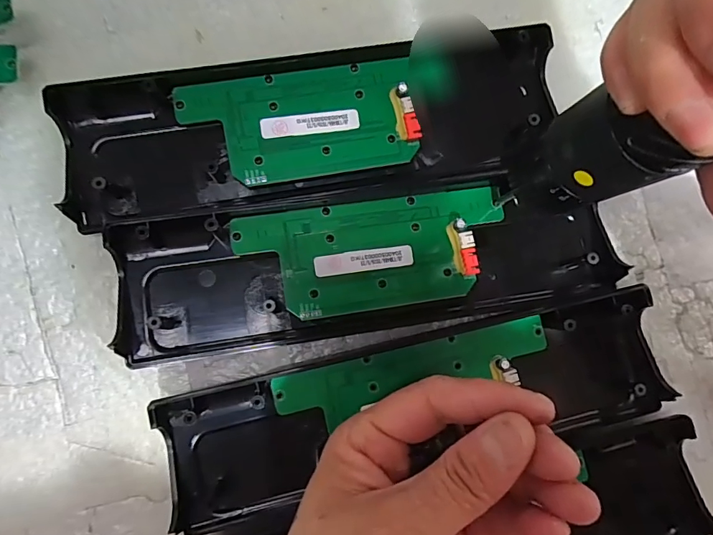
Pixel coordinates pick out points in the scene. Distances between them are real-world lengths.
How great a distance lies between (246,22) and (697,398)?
316 mm

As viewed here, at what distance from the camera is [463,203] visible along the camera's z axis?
23.0cm

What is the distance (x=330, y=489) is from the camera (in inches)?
5.95

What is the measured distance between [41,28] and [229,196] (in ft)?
0.426

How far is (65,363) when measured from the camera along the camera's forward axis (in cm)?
21.6

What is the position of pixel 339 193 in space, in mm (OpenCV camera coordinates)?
(-9, -38, 226)

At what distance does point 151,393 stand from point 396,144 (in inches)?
6.90

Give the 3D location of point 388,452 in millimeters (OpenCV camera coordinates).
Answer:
(11, 66, 157)

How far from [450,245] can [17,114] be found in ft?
0.751

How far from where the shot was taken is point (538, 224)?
238mm

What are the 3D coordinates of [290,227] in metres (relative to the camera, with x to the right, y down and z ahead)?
(-0.033, -0.020, 0.219)

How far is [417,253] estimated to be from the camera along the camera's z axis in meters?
0.223

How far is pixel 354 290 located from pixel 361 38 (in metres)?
0.136

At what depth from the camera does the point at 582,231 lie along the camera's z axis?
239 millimetres

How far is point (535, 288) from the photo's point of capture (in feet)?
0.782

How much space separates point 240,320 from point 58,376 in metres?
0.092

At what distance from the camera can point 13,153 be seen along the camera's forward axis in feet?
0.727

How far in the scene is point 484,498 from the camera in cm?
12.9
